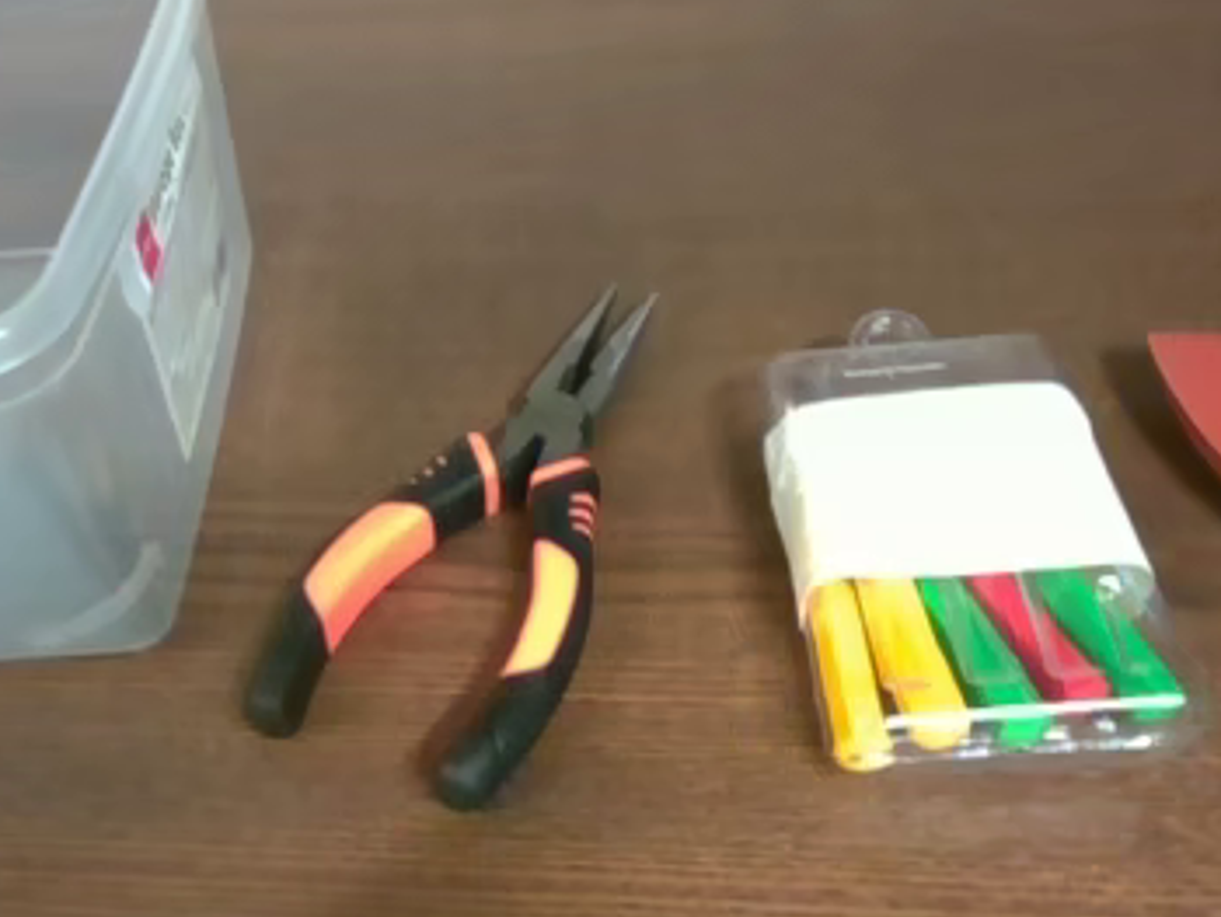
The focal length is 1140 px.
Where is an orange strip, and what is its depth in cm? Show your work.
Pixel: (385, 542)
Opposite edges: (316, 613), (418, 508)
Size in the image = √((418 − 316)² + (613 − 508)²) = 146 px
Real size ≈ 3.5 cm
Distance from the camera = focal length × real size / size in the image = 1140 × 3.5 / 146 = 27.3 cm
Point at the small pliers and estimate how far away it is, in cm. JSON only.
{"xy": [518, 465], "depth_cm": 28.0}
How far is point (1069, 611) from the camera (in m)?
0.22
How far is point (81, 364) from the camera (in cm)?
20.2
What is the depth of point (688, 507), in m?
0.28
